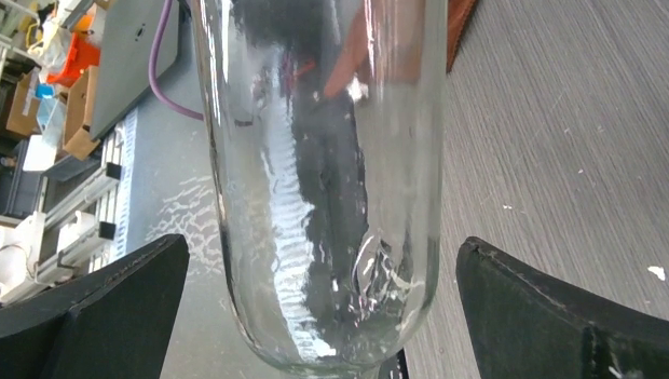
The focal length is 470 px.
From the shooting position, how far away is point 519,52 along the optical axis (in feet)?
1.302

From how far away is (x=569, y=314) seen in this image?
0.083 m

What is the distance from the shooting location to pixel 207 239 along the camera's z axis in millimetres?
603

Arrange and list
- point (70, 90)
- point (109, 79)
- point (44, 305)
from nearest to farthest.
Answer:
point (44, 305) < point (109, 79) < point (70, 90)

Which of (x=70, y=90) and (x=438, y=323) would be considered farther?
(x=70, y=90)

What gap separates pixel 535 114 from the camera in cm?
37.2

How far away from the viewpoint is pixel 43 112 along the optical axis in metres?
3.328

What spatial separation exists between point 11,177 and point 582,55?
167.25 inches

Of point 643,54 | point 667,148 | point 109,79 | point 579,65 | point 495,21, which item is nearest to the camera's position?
point 667,148

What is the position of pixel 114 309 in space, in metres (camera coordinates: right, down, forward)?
(-0.047, 0.026, 0.100)

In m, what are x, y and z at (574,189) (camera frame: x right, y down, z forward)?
(0.173, 0.000, 0.338)

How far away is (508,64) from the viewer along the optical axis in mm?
400

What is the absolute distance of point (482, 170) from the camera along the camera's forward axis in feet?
1.276

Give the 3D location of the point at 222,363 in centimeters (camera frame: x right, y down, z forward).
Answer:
(-12.6, 19.5, 52.2)

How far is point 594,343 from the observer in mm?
74

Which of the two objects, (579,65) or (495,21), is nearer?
(579,65)

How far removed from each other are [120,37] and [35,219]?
1.427ft

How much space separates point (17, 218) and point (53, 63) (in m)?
1.279

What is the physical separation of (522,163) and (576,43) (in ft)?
0.339

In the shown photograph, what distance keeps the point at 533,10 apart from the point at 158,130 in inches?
24.02

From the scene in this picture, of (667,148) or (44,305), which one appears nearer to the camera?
(44,305)

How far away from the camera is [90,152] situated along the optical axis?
2.830 metres

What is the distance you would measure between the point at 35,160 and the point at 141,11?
2.899 meters
